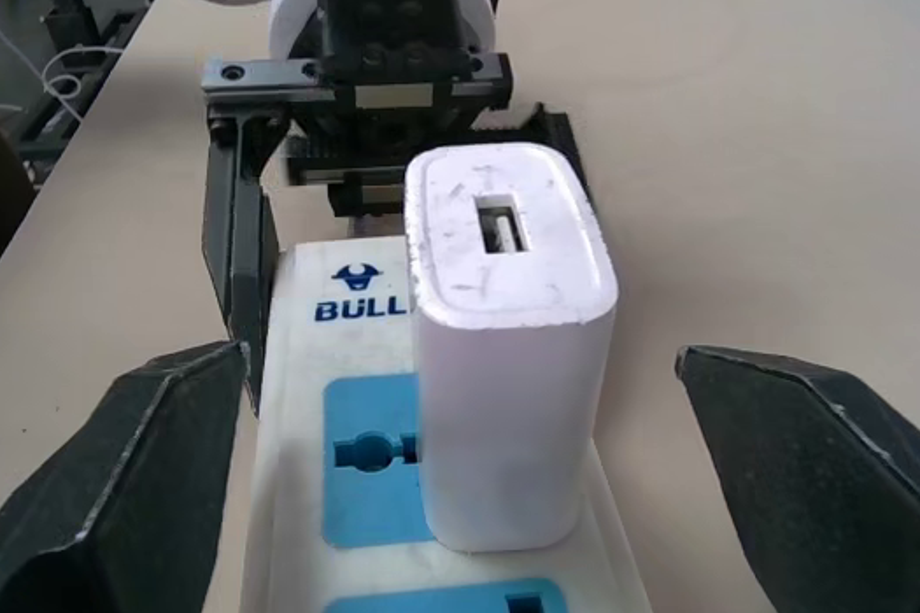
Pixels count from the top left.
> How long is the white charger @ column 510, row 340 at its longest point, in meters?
0.057 meters.
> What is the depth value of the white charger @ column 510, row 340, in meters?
0.077 meters.
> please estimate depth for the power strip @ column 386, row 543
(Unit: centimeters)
10.1 centimeters.
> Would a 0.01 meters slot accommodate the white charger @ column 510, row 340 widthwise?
No.
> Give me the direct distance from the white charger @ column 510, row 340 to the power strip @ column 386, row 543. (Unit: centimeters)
4.2 centimeters.
